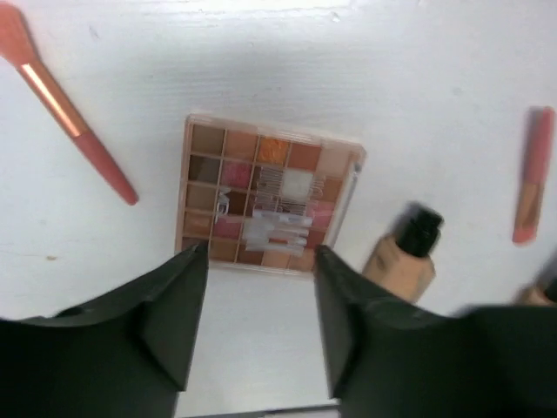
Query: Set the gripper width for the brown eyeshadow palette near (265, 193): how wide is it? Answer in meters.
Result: About 0.106 meters.
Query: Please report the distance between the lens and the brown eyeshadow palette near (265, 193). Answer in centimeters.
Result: 21.4 centimeters or so.
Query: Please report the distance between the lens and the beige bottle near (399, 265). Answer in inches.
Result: It's about 8.7 inches away.
